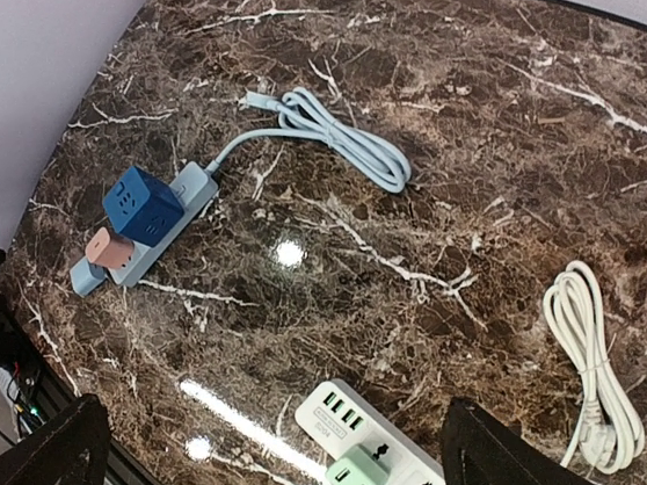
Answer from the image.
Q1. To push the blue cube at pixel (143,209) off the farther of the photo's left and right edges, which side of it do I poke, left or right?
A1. left

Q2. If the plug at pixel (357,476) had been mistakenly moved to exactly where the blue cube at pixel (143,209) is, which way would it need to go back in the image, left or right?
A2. right

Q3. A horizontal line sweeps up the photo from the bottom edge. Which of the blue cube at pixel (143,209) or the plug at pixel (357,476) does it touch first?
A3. the plug

